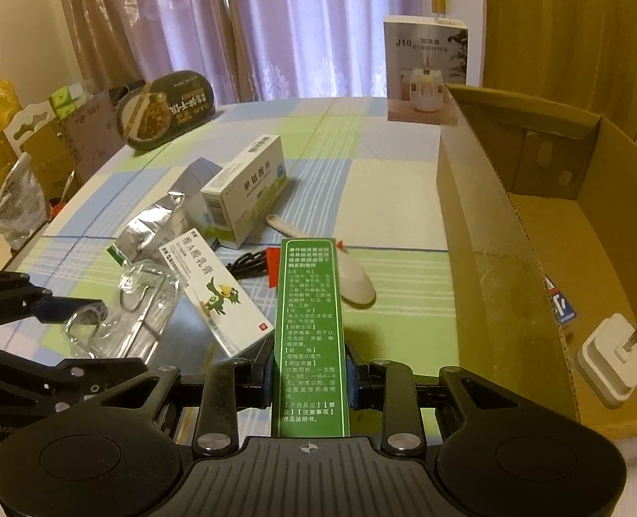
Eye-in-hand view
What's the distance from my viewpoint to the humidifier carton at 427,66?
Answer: Approximately 42.5 centimeters.
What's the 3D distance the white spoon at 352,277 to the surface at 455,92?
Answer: It comes to 22.1 centimeters.
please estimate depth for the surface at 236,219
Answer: That's 30.5 centimeters.
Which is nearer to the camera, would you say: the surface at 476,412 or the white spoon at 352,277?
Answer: The surface at 476,412 is closer.
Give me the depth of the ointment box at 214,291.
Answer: Looks like 23.6 centimeters.
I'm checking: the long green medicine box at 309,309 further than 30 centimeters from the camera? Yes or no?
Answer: No.
